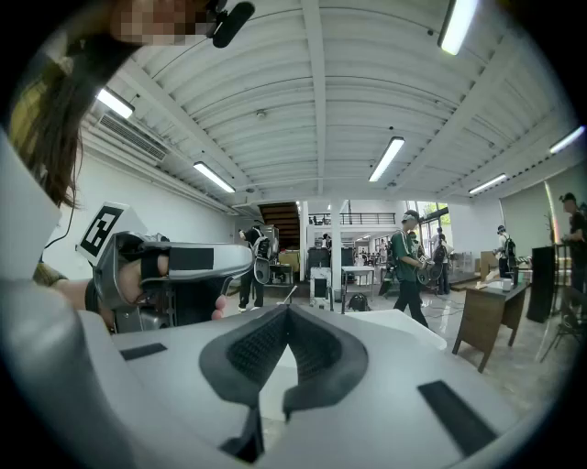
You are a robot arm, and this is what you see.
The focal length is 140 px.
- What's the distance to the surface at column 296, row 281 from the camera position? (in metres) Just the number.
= 3.638
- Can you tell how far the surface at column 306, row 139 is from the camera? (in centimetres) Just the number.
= 183.9
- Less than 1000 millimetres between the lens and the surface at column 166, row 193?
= no
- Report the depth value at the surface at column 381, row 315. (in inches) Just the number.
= 40.5
